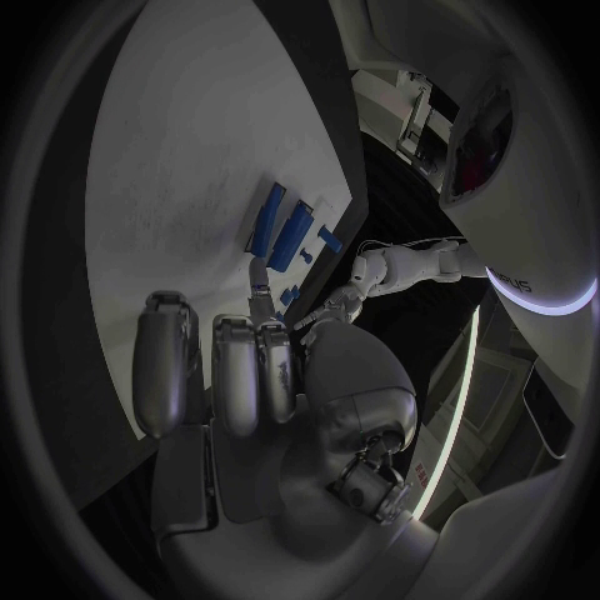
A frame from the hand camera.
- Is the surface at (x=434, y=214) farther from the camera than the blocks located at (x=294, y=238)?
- yes
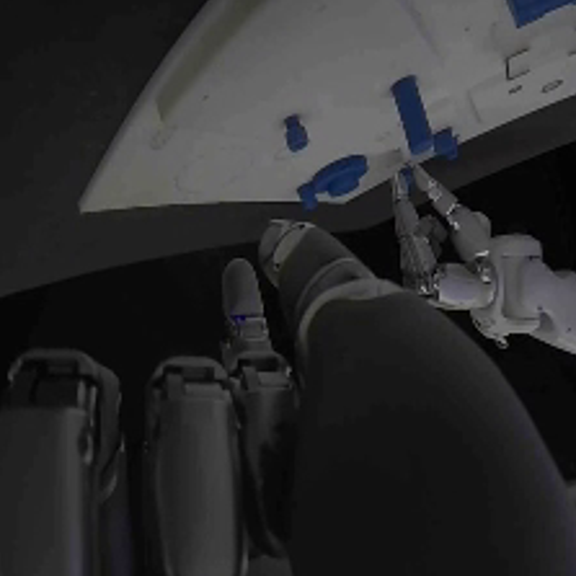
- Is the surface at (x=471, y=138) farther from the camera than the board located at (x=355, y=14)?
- yes
